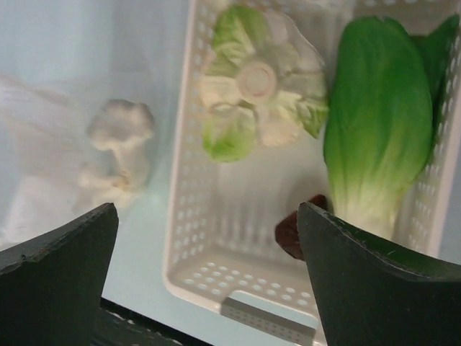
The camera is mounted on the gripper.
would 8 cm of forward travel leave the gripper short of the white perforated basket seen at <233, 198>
Yes.
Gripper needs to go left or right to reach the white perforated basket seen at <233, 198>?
Right.
